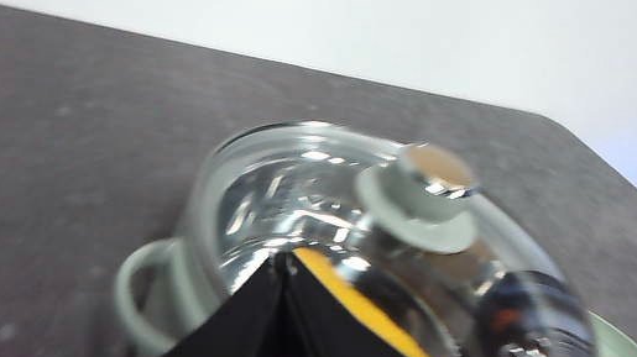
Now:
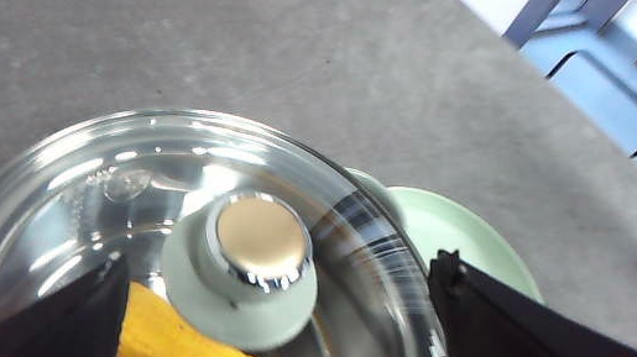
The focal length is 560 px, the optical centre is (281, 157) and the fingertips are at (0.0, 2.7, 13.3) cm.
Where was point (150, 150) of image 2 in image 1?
[338, 155]
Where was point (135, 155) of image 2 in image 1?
[325, 157]
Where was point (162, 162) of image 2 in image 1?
[344, 170]
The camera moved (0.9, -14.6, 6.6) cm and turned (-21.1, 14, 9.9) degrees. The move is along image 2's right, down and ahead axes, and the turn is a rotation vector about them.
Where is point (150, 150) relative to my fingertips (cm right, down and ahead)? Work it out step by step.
Match in image 1: (338, 155)
Lens distortion: small
With the camera's turn undone = (338, 155) rotated by (21.1, -14, -9.9) degrees = (178, -60)
Disparity in y = -60 - 150 = -210 px
Pixels from centre = -60 - 157 = -217 px
Depth = (focal length × move down - pixels from centre × move ahead) / disparity = (560 × (-14.6) - (-217) × 6.6) / (-210) = (-8176 - (-1432.2)) / (-210) = -6743.8 / (-210) = 32.1 cm
Right of the camera = (x - centre x) × depth / focal length = (150 - 281) × 32.1 / 560 = -7.5 cm
Down from the camera = (y - centre y) × depth / focal length = (150 - 157) × 32.1 / 560 = -0.4 cm
From the fingertips = (right, down, depth) - fingertips = (-7.5, -0.4, 32.1) - (0.0, 2.7, 13.3) = (-7.5, -3.1, 18.8) cm
Between the fingers? no
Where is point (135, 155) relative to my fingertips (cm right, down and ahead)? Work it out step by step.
Match in image 1: (325, 157)
Lens distortion: small
With the camera's turn undone = (325, 157) rotated by (21.1, -14, -9.9) degrees = (165, -56)
Disparity in y = -56 - 155 = -211 px
Pixels from centre = -56 - 157 = -213 px
Depth = (focal length × move down - pixels from centre × move ahead) / disparity = (560 × (-14.6) - (-213) × 6.6) / (-211) = (-8176 - (-1405.8)) / (-211) = -6770.2 / (-211) = 32.1 cm
Right of the camera = (x - centre x) × depth / focal length = (135 - 281) × 32.1 / 560 = -8.4 cm
Down from the camera = (y - centre y) × depth / focal length = (155 - 157) × 32.1 / 560 = -0.1 cm
From the fingertips = (right, down, depth) - fingertips = (-8.4, -0.1, 32.1) - (0.0, 2.7, 13.3) = (-8.4, -2.8, 18.8) cm
Between the fingers? no
